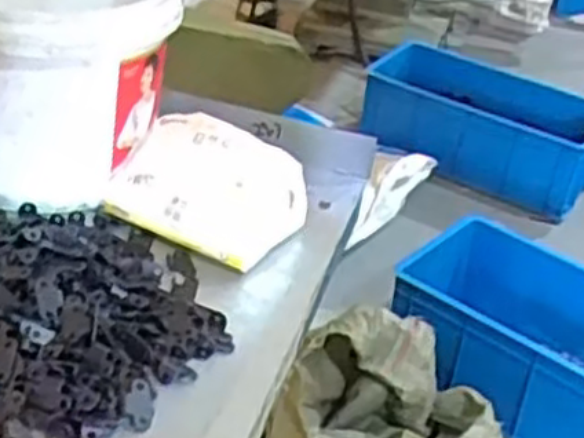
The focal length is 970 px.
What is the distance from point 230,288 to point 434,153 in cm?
181.2

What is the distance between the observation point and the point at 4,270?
0.599 m

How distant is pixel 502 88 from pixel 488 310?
1035 mm

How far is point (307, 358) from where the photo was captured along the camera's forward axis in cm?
150.4

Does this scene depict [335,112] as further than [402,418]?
Yes

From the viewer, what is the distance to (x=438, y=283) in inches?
72.53

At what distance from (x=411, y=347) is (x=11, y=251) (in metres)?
0.995

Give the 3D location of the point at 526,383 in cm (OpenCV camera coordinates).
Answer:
(39.4, 27.5, 166.8)

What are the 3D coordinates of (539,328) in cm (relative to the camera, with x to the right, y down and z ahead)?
(46.4, 20.4, 186.0)

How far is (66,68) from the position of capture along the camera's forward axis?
0.630 m

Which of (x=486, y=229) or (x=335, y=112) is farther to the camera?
(x=335, y=112)

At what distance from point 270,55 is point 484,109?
863mm

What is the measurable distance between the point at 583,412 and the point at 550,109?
3.791 feet

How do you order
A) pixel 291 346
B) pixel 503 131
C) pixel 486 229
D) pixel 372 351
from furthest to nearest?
pixel 503 131 → pixel 486 229 → pixel 372 351 → pixel 291 346

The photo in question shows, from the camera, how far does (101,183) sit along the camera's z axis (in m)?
0.697

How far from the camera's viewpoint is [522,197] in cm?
249.2

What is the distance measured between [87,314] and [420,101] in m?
1.974

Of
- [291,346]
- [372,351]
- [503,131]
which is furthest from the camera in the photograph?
[503,131]

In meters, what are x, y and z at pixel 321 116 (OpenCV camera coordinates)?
(0.076, -0.264, 2.501)

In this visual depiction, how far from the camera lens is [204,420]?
53.2 cm

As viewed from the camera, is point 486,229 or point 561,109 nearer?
point 486,229

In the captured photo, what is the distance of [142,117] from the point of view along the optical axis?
0.703 meters

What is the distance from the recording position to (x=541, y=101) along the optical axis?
2638 mm
